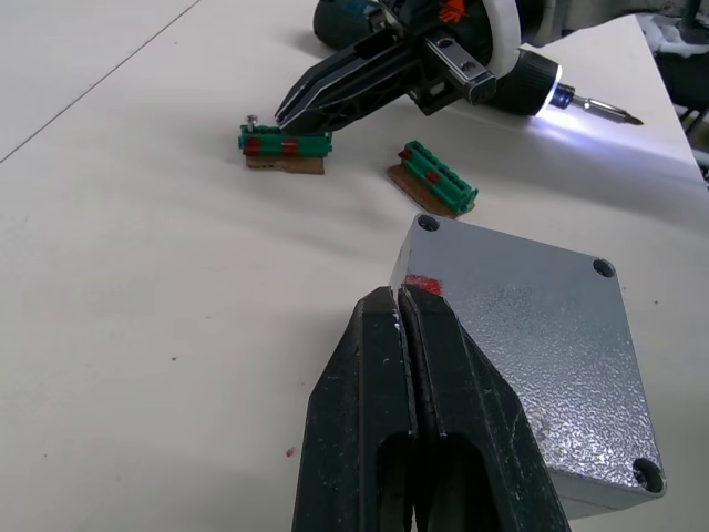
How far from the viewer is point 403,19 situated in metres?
0.188

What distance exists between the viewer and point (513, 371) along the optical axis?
0.369ft

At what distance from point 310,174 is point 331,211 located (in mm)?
25

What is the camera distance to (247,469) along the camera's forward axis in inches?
5.04

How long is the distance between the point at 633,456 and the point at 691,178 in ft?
0.842

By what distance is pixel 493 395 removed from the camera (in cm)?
6.4

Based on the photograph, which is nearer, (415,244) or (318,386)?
(318,386)

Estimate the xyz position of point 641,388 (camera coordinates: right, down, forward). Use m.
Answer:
(0.076, 0.033, 0.114)

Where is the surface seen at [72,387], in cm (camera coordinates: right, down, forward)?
(-9.0, 3.9, 13.7)

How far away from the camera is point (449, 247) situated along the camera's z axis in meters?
0.134

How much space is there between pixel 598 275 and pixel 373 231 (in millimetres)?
98

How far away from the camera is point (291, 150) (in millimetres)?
213

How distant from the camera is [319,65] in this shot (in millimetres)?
207

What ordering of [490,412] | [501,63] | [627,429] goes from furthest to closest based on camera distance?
[501,63] → [627,429] → [490,412]

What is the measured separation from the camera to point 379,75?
0.193 m

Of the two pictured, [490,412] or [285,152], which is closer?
[490,412]

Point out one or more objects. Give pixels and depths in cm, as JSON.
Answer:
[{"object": "box", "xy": [531, 345], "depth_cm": 11.7}]

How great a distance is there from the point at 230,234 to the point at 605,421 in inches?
5.96
